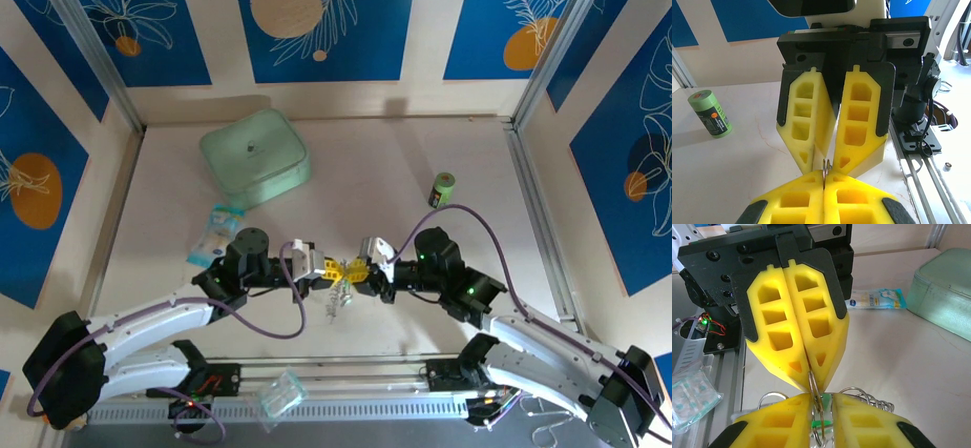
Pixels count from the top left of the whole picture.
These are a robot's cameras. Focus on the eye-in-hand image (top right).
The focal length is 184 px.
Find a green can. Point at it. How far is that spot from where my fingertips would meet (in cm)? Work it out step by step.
Where the fingertips would meet: at (824, 179), depth ~ 9.4 cm
Green can: at (710, 114), depth ~ 39.7 cm
Forward = object depth - fingertip depth = 39.7 - 9.4 = 30.3 cm
Right of the fingertips ~ -24.5 cm
Down from the fingertips ~ -3.0 cm
Distance = sqrt(forward**2 + right**2 + down**2) = sqrt(30.3**2 + (-24.5)**2 + (-3.0)**2) = 39.1 cm
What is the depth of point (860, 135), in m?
0.096
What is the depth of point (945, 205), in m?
0.266
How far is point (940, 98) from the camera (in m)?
0.461
